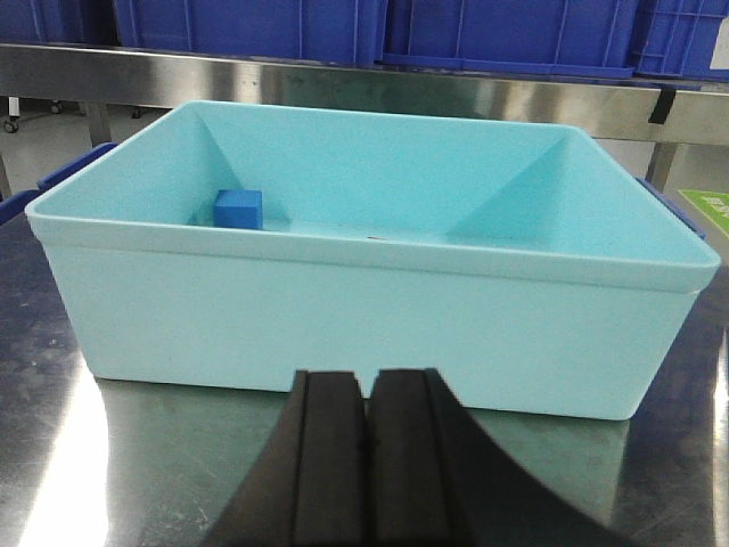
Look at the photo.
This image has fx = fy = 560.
the bin at (365,308) camera distance:
27.4 cm.
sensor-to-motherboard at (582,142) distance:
No motherboard visible.
